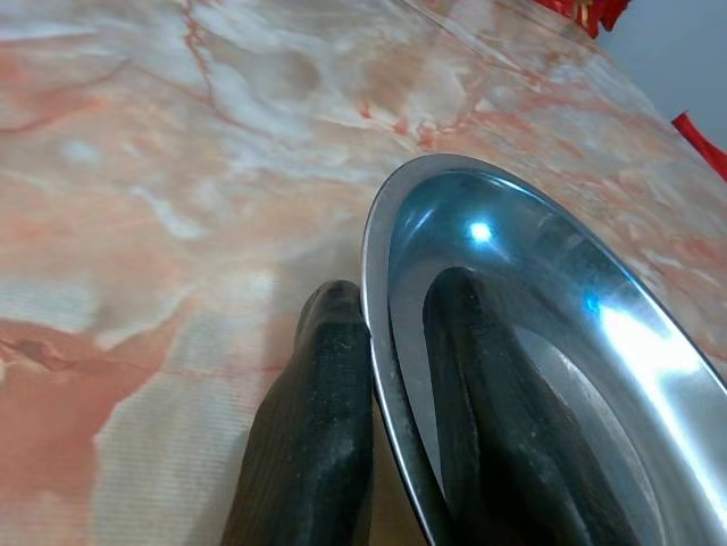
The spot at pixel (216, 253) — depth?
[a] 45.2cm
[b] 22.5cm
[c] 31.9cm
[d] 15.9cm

d

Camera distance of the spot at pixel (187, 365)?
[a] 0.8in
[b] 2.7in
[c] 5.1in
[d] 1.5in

c

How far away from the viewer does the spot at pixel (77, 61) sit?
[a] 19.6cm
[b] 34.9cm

a

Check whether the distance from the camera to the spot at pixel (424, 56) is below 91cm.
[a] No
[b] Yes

b

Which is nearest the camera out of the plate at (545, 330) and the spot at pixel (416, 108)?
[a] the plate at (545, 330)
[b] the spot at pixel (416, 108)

a

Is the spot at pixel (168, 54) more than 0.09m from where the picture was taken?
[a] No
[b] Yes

b

